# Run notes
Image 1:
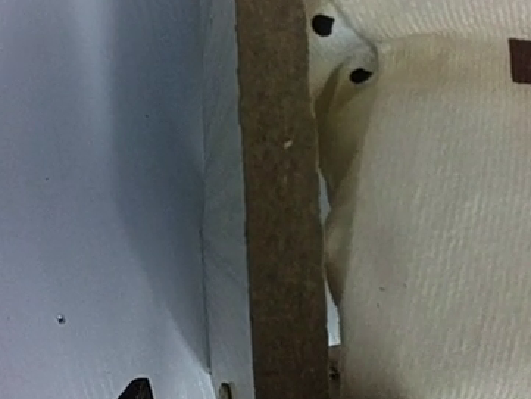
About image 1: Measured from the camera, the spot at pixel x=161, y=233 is 22 centimeters away.
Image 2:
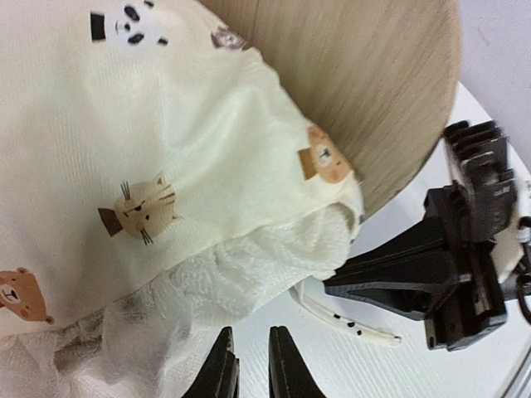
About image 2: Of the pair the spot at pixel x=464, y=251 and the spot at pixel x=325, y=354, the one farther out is the spot at pixel x=325, y=354.
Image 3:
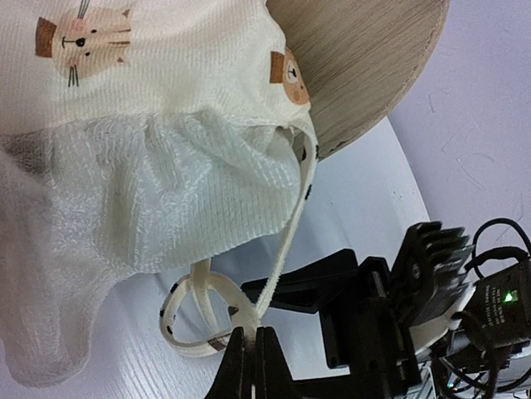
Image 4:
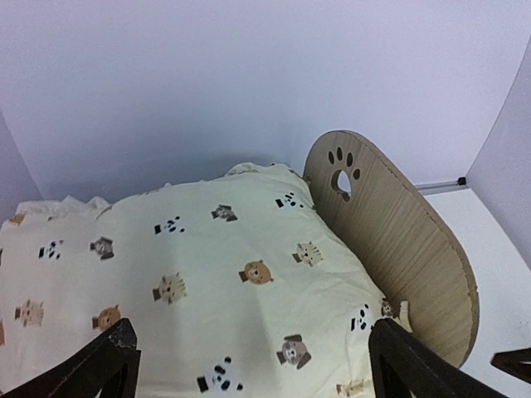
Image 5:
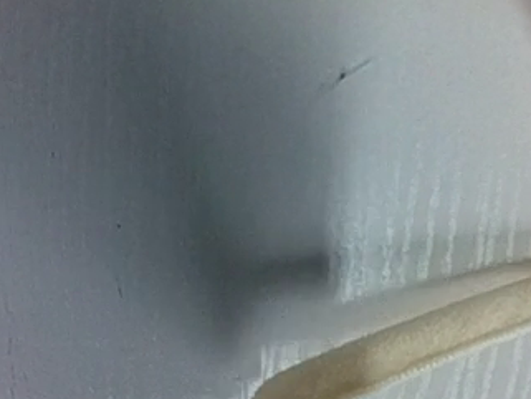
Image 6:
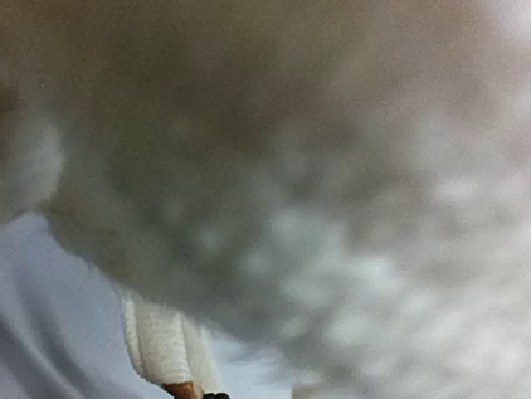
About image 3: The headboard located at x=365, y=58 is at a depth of 11 centimeters.
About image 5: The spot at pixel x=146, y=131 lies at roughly 10 centimeters from the camera.
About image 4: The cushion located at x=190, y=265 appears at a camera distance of 26 centimeters.
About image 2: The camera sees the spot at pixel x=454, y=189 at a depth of 16 centimeters.
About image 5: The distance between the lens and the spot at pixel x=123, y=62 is 9 centimeters.
